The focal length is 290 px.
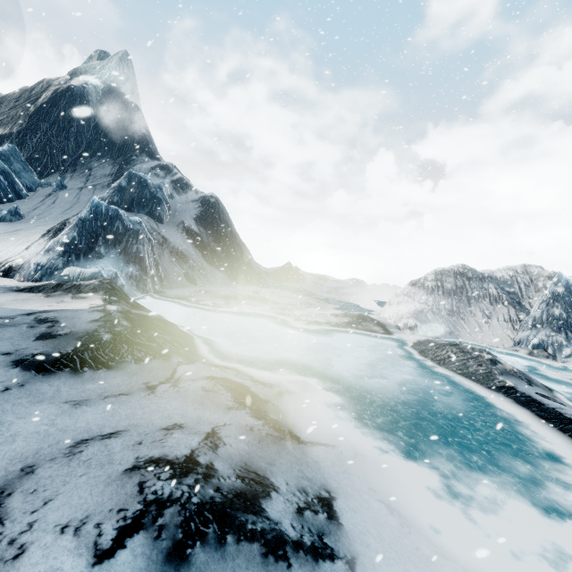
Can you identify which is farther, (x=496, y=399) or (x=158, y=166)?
(x=158, y=166)

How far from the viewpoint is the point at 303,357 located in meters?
10.9

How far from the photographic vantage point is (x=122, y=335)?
738 cm

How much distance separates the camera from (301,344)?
12.6m

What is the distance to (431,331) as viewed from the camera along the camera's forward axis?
1734cm

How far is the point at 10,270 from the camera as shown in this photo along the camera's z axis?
16422 mm

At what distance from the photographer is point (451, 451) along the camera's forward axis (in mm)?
5797

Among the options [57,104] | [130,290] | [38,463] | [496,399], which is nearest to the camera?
[38,463]

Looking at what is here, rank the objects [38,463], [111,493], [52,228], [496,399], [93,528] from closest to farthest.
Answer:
[93,528] → [111,493] → [38,463] → [496,399] → [52,228]

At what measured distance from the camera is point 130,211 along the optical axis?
26.8 meters

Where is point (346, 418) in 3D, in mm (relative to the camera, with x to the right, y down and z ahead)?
(1335, 2937, 6328)

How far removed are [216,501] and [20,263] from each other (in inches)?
815

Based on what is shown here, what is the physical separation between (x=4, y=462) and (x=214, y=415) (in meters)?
2.63

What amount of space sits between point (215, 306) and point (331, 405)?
12059mm

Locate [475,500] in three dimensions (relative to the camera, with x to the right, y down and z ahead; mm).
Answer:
(2948, 3353, 4461)

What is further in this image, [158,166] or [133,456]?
[158,166]

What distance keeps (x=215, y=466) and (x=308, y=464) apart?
1.46 metres

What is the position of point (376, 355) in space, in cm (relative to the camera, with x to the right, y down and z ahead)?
(398, 304, 1256)

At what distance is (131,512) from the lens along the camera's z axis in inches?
111

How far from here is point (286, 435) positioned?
16.1 ft

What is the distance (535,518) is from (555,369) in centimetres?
1352

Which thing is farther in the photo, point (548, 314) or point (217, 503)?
point (548, 314)

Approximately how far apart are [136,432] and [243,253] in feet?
103
